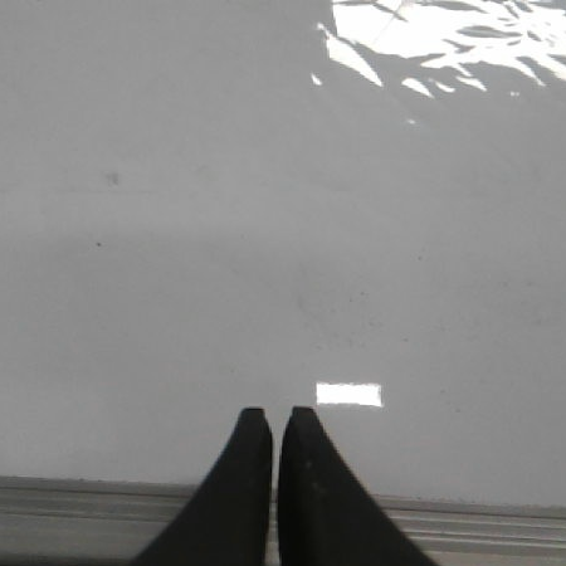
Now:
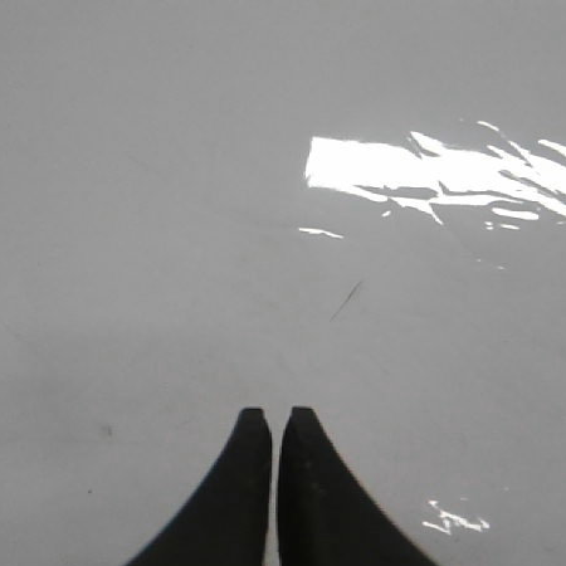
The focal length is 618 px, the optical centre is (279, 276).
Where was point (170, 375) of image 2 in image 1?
[181, 116]
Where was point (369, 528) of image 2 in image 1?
on the gripper
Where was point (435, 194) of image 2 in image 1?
out of view
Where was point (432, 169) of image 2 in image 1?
out of view
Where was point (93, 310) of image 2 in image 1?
[83, 41]
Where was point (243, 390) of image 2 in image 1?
[270, 130]
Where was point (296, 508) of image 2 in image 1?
on the gripper
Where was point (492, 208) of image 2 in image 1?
out of view
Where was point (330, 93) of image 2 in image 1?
out of view
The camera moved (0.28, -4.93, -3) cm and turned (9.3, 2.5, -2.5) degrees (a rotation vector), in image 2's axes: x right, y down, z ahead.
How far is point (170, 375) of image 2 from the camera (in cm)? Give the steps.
Match in image 1: (181, 116)
Lens distortion: small
With the camera's turn undone = (181, 116) rotated by (-9.3, -2.5, 2.5) degrees = (161, 214)
Shift in y = 214 - 375 = -161 px
Pixels from centre = 214 - 276 = -62 px
Depth = (focal length * move down - pixels from centre * move ahead) / shift = (618 * (-4.93) - (-62) * (-3)) / (-161) = (-3046.74 - 186) / (-161) = -3232.74 / (-161) = 20.1 cm
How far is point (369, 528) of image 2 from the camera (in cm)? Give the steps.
Match in image 1: it moves with the camera, so can't triangulate
Depth ≈ 7.5 cm
